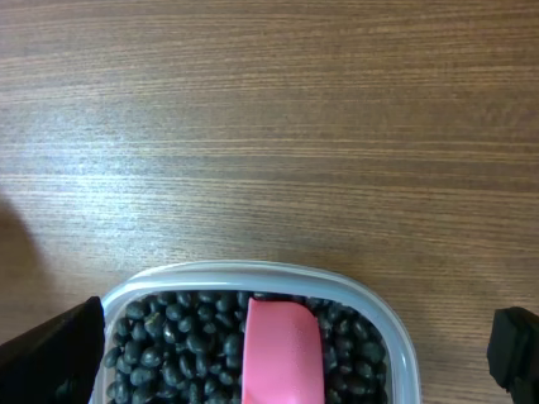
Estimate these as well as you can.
Q1. Advance the TCP 3 inches along its approach direction: would it remain short of the pink scoop at (284,374)? True or false?
A1. False

Q2. Tell me if the tool tip is pointed at the bowl at (222,275) with no more than 1 inch of miss. True or false?
A2. False

Q3. Along the tool's pointing axis, how far past the tip is the bowl at (222,275) in inches? Leave out the unit.
A3. 3.3

Q4. Homework: given the wrist camera view, must the robot's hand move up or down to point directly at the pink scoop at (284,374)?
A4. down

